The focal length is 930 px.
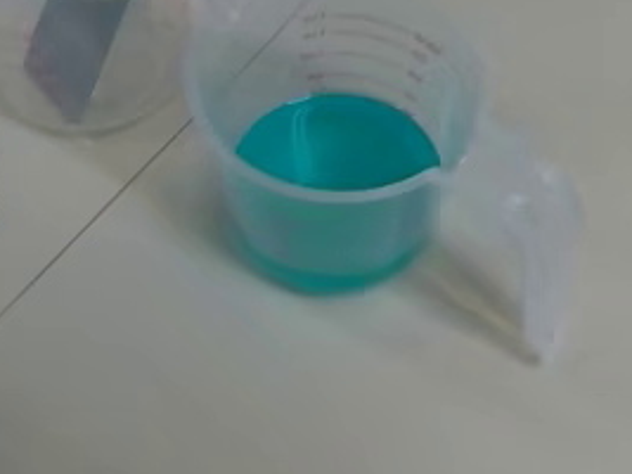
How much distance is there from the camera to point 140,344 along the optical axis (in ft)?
1.132

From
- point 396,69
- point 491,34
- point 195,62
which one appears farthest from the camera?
point 491,34

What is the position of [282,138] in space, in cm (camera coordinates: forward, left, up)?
(35.2, 1.2, 3.7)

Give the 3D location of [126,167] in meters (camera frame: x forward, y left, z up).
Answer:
(0.382, 0.074, 0.029)

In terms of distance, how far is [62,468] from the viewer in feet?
1.066

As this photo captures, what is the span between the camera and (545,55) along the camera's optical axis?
0.410 metres

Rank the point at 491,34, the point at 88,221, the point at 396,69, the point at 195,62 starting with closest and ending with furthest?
the point at 195,62
the point at 396,69
the point at 88,221
the point at 491,34

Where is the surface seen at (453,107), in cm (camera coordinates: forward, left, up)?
(32.5, -4.9, 4.6)

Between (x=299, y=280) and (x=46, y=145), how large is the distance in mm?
124

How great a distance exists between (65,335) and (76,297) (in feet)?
0.048

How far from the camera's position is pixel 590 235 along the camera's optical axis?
1.185 ft

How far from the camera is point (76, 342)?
0.346 metres

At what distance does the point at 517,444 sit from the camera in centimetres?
32.1

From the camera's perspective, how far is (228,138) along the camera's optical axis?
33.9 centimetres

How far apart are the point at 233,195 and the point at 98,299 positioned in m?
0.078

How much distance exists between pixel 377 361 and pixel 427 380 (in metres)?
0.019

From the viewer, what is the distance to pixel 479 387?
1.089 ft

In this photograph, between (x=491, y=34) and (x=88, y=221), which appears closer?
(x=88, y=221)

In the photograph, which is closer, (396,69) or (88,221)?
(396,69)

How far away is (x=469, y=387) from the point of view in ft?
1.090

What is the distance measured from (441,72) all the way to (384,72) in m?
0.026

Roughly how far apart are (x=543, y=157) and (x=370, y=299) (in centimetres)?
9.8
